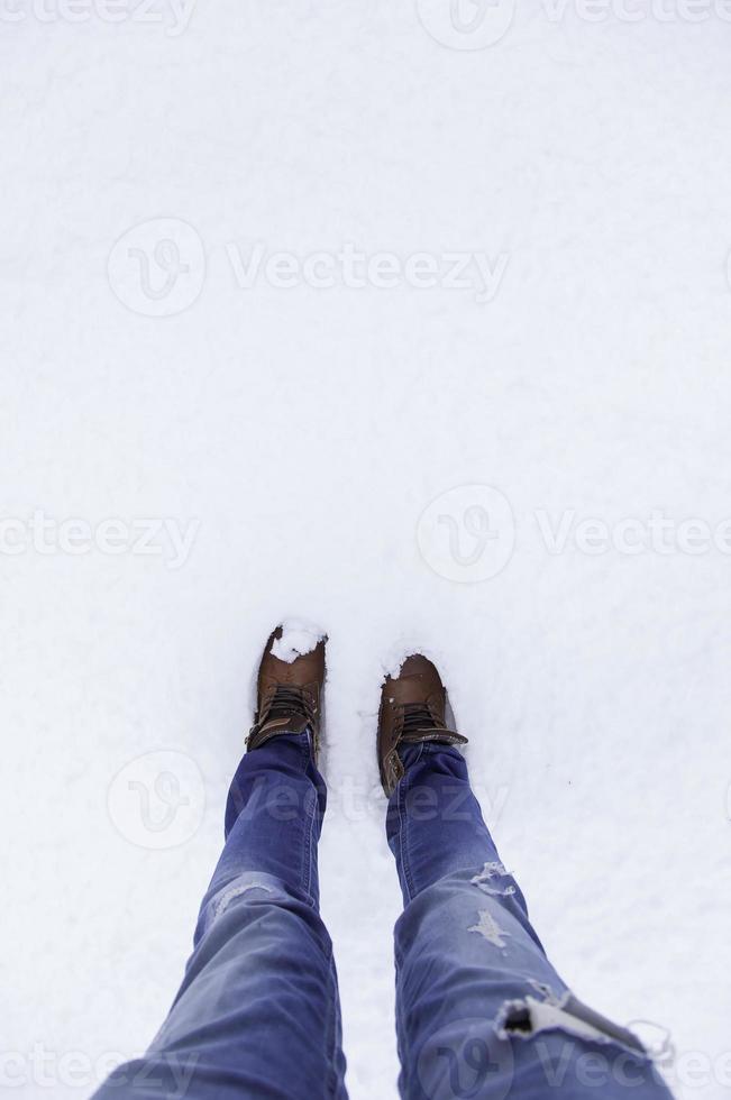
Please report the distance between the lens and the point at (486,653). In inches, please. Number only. 53.7
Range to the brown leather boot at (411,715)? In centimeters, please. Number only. 132.1
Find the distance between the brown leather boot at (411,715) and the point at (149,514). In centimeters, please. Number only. 55.3
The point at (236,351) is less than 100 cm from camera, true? No.
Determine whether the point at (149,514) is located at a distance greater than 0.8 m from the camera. Yes.
